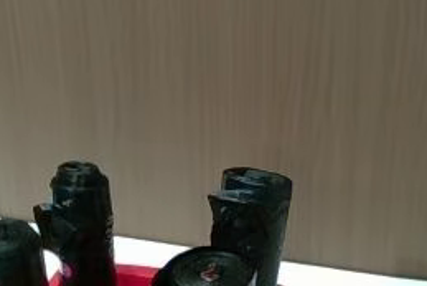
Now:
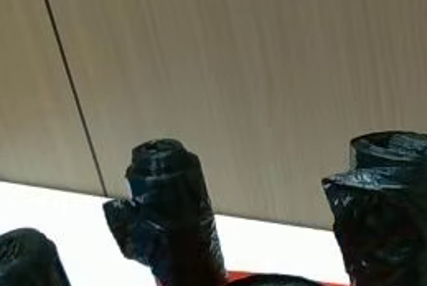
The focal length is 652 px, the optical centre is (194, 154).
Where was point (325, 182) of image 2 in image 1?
[209, 197]
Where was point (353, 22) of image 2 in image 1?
[192, 83]
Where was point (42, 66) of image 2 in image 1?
out of view
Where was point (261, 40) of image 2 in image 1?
[116, 86]
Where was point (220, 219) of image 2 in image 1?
hidden
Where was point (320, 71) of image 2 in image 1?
[161, 116]
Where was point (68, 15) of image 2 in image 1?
out of view
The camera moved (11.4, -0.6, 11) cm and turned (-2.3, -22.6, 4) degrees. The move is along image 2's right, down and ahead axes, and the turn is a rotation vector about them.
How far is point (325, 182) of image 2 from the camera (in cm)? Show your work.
In image 1: (209, 197)
Lens distortion: small
With the camera's turn undone = (209, 197) rotated by (2.3, 22.6, -4) degrees = (485, 162)
Parallax in x = 485 - 325 = 160 px
Pixels from centre = 485 - 194 = 291 px
Depth = (focal length * move right - pixels from centre * move ahead) / parallax = (652 * 11.4 - 291 * 11) / 160 = (7432.8 - 3201) / 160 = 4231.8 / 160 = 26.4 cm
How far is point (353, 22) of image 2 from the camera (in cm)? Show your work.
In image 1: (192, 83)
Lens distortion: small
With the camera's turn undone = (192, 83) rotated by (2.3, 22.6, -4) degrees = (457, 40)
Parallax in x = 457 - 353 = 104 px
Pixels from centre = 457 - 194 = 263 px
Depth = (focal length * move right - pixels from centre * move ahead) / parallax = (652 * 11.4 - 263 * 11) / 104 = (7432.8 - 2893) / 104 = 4539.8 / 104 = 43.7 cm
